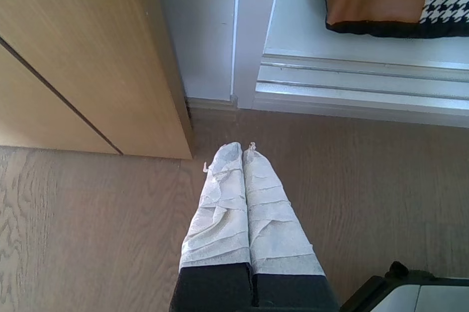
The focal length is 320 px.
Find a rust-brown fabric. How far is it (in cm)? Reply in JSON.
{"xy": [357, 3], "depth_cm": 60.3}
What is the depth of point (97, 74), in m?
0.357
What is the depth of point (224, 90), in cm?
63.0
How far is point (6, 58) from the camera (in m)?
0.340
